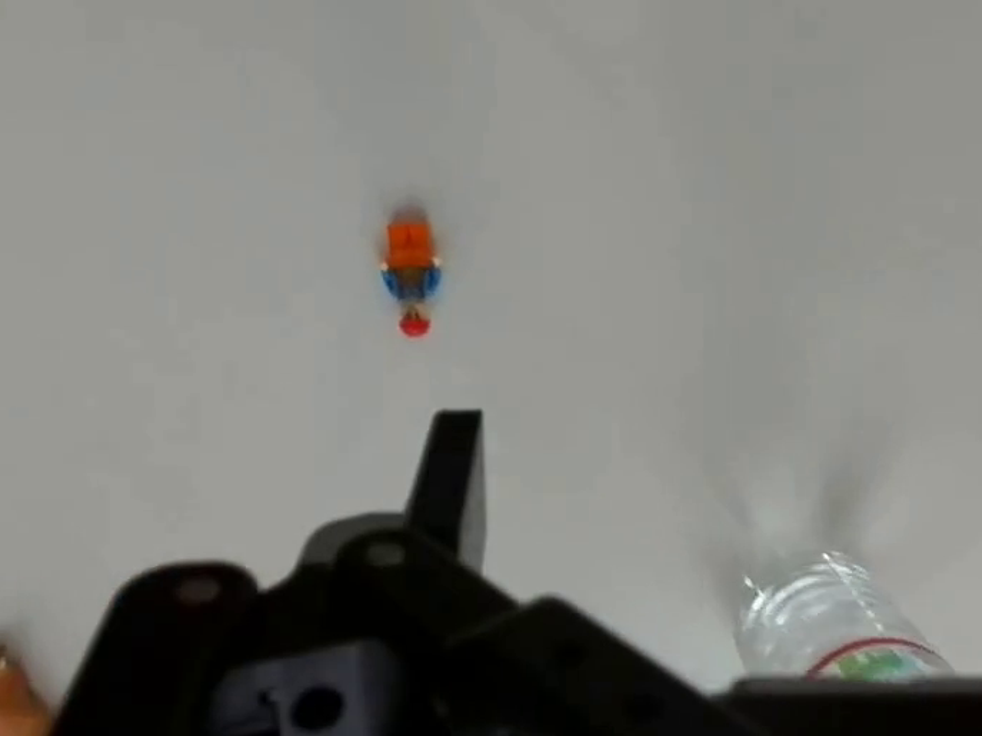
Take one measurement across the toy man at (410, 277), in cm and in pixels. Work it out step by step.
Real span ≈ 4.7 cm
Edge pixels: (410, 217), (410, 336)
Apparent span = 336 - 217 = 119 px
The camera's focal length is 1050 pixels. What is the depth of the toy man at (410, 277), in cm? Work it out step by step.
Depth = focal length * real span / apparent span = 1050 * 4.7 / 119 = 41.5 cm
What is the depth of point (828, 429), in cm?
43.7
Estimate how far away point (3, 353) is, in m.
0.422
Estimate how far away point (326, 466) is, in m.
0.433
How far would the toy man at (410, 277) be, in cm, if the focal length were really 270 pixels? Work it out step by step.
Depth = focal length * real span / apparent span = 270 * 4.7 / 119 = 10.7 cm
